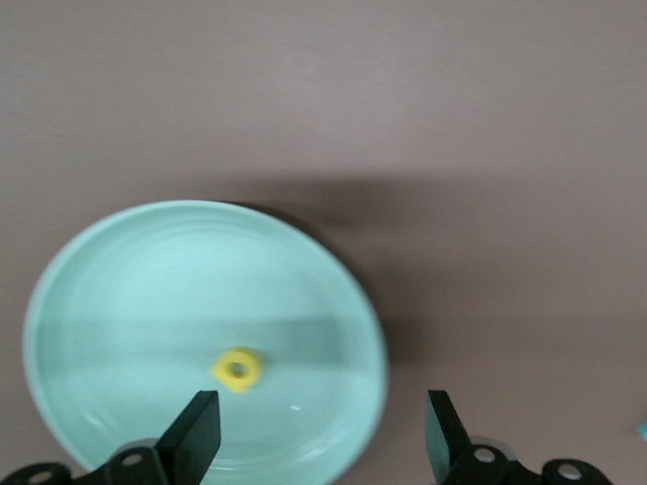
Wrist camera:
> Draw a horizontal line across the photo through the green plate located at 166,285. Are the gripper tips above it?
No
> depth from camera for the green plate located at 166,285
Approximately 24.0 cm
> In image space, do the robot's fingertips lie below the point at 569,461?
No
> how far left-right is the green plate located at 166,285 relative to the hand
Left 9.5 cm
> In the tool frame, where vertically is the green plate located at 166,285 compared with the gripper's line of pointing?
Up 3.3 cm
